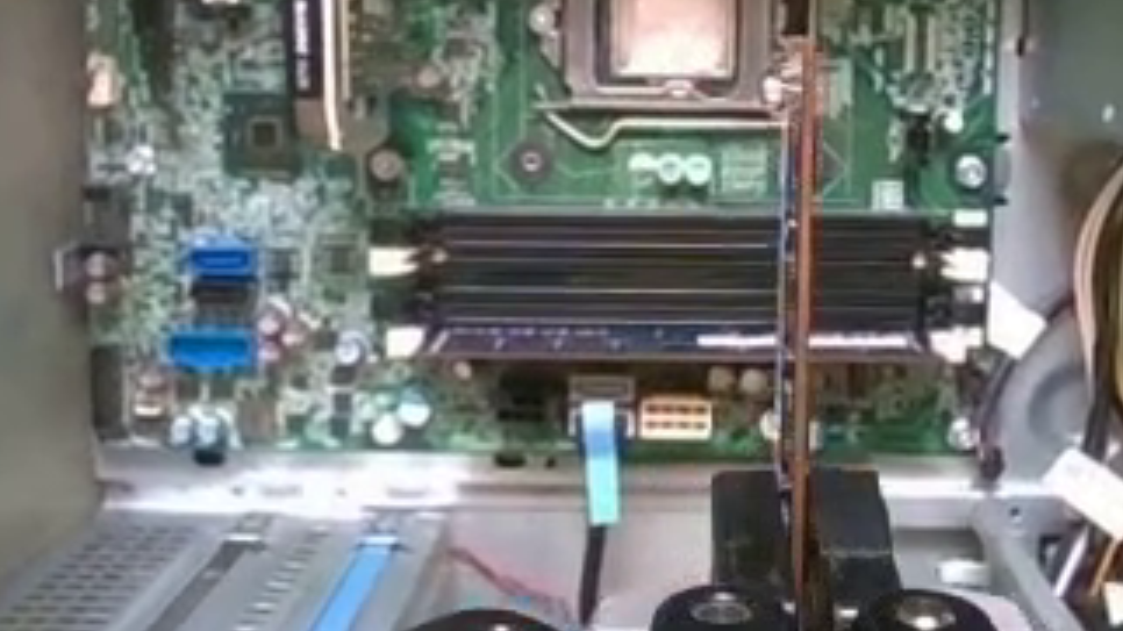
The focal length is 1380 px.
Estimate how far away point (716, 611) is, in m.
0.12
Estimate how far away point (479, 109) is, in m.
0.37
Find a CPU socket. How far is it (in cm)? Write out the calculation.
Location: (657, 19)
Endpoints: (542, 22), (769, 22)
Span in pixels = 769 - 542 = 227 px
Real span ≈ 6.0 cm
Distance from the camera = focal length * real span / span in pixels = 1380 * 6.0 / 227 = 36.5 cm
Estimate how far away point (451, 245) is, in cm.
36.7
